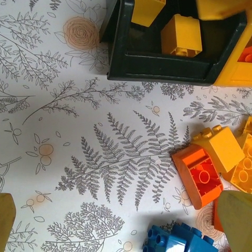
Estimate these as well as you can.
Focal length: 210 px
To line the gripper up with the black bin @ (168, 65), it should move 0.05 m to the right and 0.04 m up.
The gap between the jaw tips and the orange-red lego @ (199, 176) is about 0.15 m.
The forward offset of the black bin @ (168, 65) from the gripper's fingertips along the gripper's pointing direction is 0.13 m.
